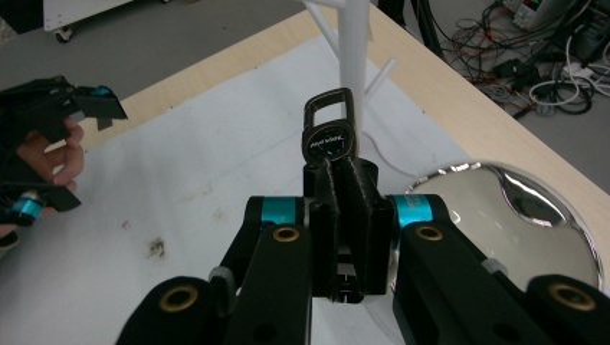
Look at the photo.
Between the key fob located at (x=330, y=132) and the surface at (x=410, y=102), which is further from where the shot was taken? The surface at (x=410, y=102)
Now determine: the surface at (x=76, y=66) or the surface at (x=19, y=117), which is farther from the camera? The surface at (x=76, y=66)
How much farther off is the surface at (x=163, y=206) than the surface at (x=333, y=240)? 270 millimetres
Of the two, the surface at (x=138, y=108) and the surface at (x=56, y=42), which is closest to the camera? The surface at (x=138, y=108)
How far would I have to move to get from the key fob located at (x=330, y=132) to the surface at (x=19, y=117) in a straight line? 272 millimetres
